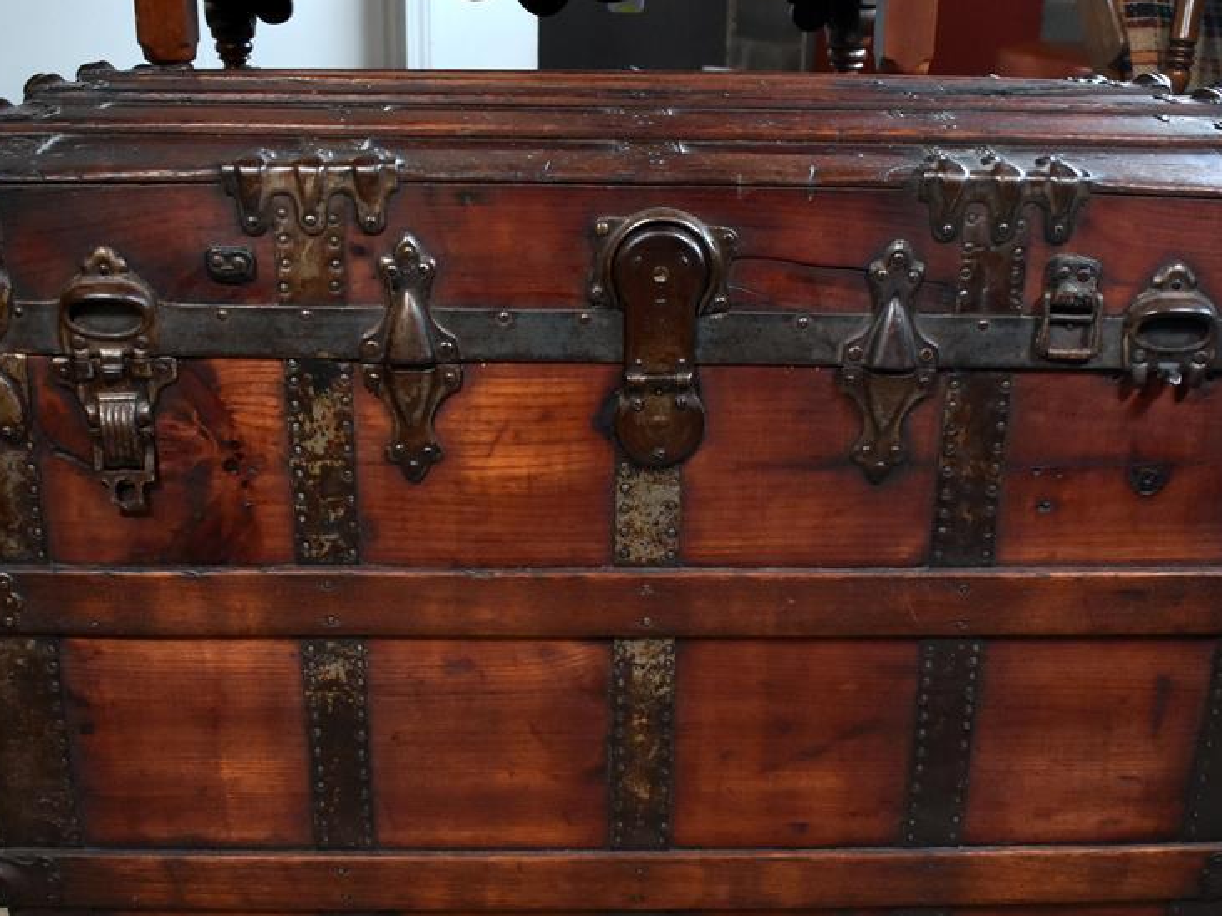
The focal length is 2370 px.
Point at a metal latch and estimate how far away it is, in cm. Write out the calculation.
Location: (117, 371)
Endpoints: (99, 248), (134, 512)
Size in pixels = sqrt((134 - 99)^2 + (512 - 248)^2) = 266 px
Real size: about 15.6 cm
Depth = focal length * real size / size in pixels = 2370 * 15.6 / 266 = 139.0 cm
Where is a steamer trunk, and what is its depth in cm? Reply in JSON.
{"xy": [631, 530], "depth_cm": 144.0}
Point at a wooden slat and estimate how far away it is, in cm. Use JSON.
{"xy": [627, 597], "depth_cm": 144.5}
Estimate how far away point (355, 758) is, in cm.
148.0
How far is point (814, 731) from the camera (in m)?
1.492
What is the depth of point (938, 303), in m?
1.404
